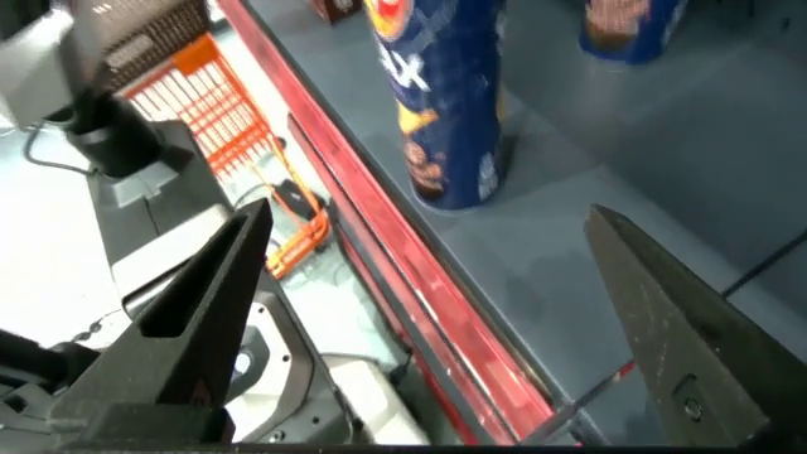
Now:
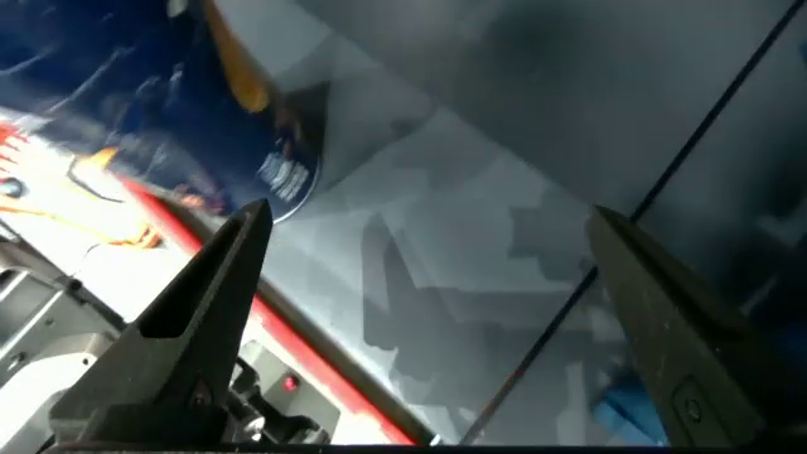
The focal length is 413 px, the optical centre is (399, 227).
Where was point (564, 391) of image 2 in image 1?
hidden
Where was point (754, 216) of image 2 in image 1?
out of view
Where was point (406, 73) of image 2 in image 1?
[577, 139]
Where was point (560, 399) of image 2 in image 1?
hidden
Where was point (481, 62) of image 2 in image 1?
[637, 139]
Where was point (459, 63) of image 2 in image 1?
[620, 138]
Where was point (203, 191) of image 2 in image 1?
[447, 161]
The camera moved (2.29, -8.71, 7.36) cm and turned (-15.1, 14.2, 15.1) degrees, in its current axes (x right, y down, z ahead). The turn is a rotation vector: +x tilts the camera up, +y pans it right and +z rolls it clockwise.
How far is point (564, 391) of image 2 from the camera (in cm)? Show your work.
Match in image 1: hidden, so can't triangulate
Depth by eye ~ 18.5 cm
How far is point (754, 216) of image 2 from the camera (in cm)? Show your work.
Match in image 1: out of view, so can't triangulate
Depth by eye ~ 19.3 cm
